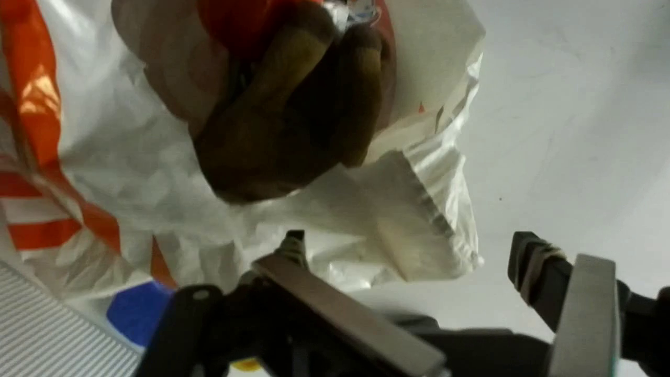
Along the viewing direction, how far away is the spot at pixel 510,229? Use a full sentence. In this image, the depth of the spot at pixel 510,229 is roughly 33.0 cm.
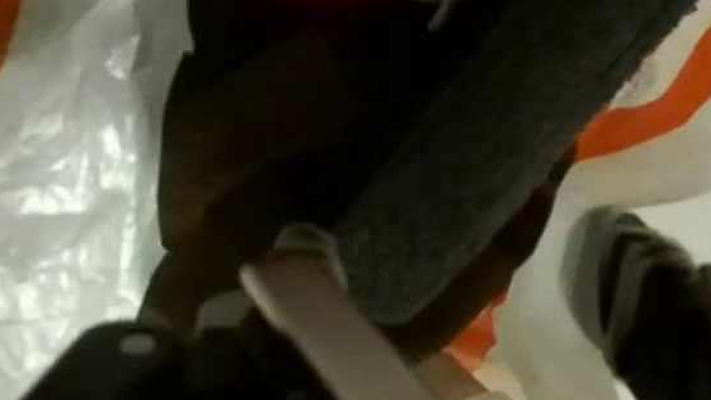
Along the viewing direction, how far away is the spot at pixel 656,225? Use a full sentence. In this image, the depth of the spot at pixel 656,225 is roughly 30.9 cm.
